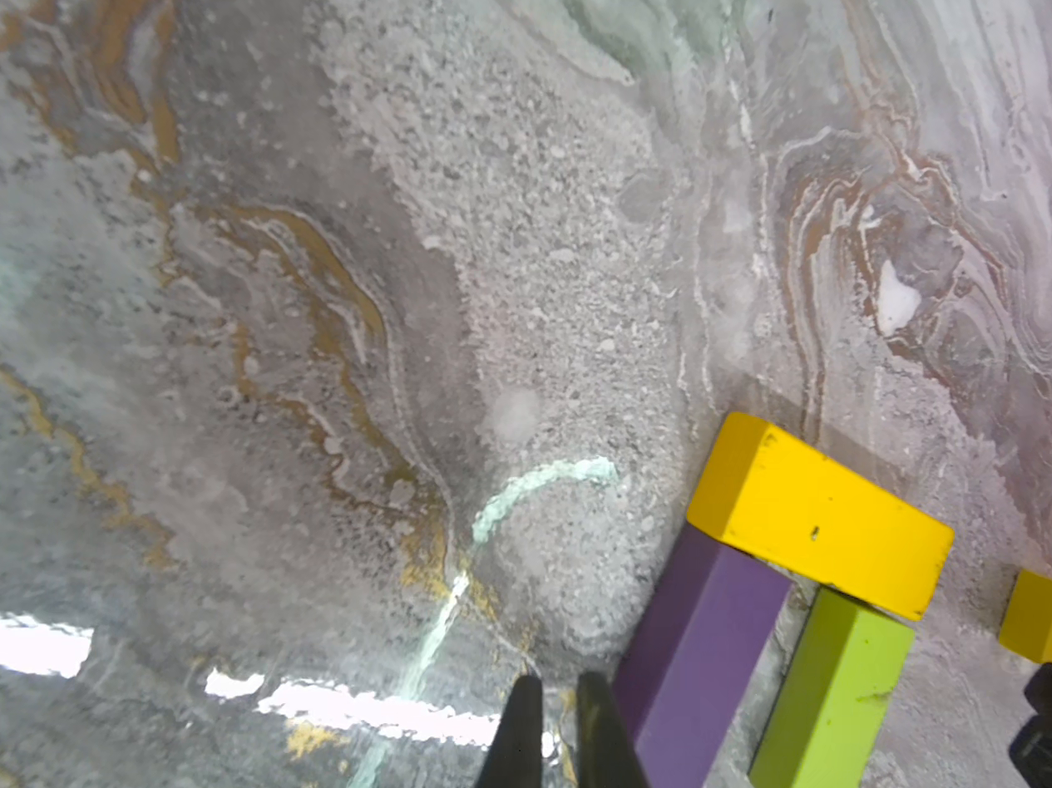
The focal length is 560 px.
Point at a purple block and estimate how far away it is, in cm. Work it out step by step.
Location: (708, 621)
Endpoints: (630, 642), (744, 693)
Span in pixels = sqrt((744 - 630)**2 + (693 - 642)**2) = 125 px
Physical span ~ 3.2 cm
Depth = focal length * physical span / span in pixels = 560 * 3.2 / 125 = 14.3 cm
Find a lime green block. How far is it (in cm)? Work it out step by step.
Location: (852, 648)
Endpoints: (780, 693), (879, 730)
Span in pixels = sqrt((879 - 780)**2 + (730 - 693)**2) = 106 px
Physical span ~ 3.3 cm
Depth = focal length * physical span / span in pixels = 560 * 3.3 / 106 = 17.4 cm
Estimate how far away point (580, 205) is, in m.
0.12
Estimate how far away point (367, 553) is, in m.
0.12
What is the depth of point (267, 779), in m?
0.11
